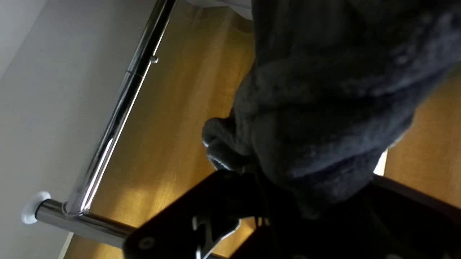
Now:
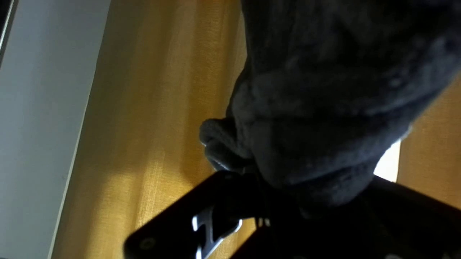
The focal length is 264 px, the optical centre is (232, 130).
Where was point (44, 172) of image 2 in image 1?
[69, 178]
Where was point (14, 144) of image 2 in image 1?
[48, 151]
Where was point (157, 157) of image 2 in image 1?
[170, 179]
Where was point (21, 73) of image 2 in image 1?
[66, 92]
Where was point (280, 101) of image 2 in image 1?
moved
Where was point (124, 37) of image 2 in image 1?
[157, 75]
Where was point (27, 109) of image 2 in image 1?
[65, 122]
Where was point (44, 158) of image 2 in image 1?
[71, 166]
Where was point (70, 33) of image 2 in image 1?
[111, 64]
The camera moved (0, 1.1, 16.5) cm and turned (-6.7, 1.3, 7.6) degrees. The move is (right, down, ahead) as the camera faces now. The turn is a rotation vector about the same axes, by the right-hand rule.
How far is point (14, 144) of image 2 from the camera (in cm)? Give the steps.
Same point in image 1: (48, 151)
Lens distortion: small
Corrected for the turn = (48, 151) rotated by (6.7, -1.3, -7.6) degrees = (43, 145)
Shift in x = 43 - 14 = 29 px
Pixels from centre = 43 - 232 = -189 px
Depth = (focal length * move right - pixels from centre * move ahead) / shift = (264 * 0 - (-189) * 16.5) / 29 = (0 - (-3118.5)) / 29 = 3118.5 / 29 = 107.5 cm
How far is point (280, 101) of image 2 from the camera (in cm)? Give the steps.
Same point in image 1: it moved, so can't triangulate
Depth by eye: about 8.7 cm
